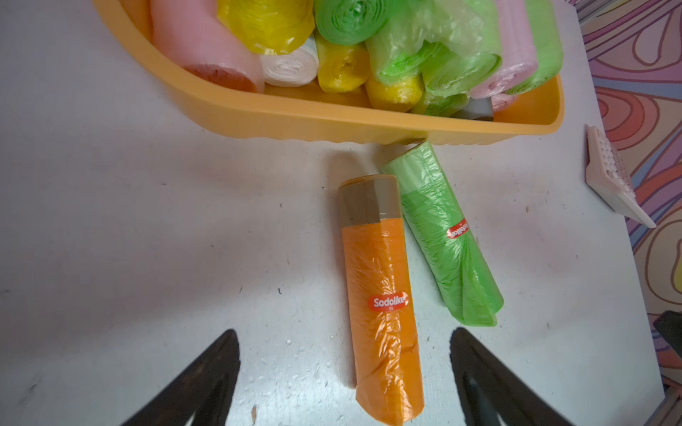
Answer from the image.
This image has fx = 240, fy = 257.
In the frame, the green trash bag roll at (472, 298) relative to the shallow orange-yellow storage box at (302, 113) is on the right.
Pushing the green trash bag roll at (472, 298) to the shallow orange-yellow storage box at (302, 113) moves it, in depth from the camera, closer
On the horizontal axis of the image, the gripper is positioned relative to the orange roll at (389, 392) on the left.
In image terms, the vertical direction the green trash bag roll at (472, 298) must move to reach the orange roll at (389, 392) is down.
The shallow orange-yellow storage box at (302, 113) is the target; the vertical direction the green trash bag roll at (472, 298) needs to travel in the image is up.
